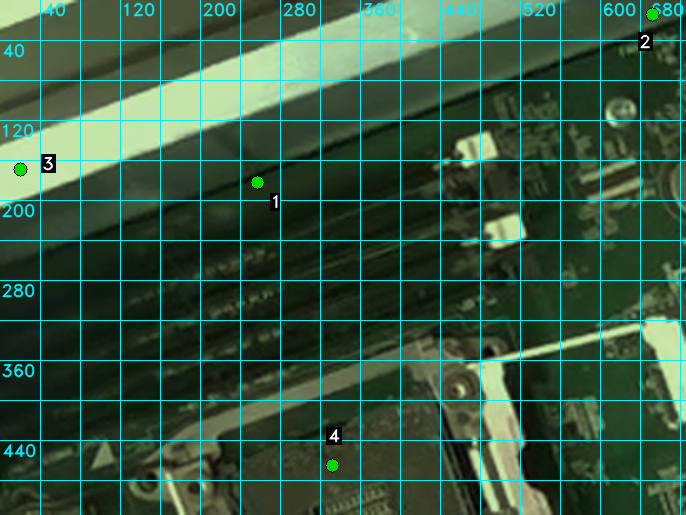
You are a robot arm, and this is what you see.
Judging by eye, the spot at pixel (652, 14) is 9.7 inches from the camera.
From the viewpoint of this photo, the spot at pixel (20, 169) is 4.9 inches away.
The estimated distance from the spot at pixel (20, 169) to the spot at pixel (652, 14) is 6.7 inches.
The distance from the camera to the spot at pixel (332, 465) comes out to 10.6 inches.
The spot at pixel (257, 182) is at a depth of 10.7 inches.
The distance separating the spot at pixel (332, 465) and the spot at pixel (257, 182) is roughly 2.9 inches.
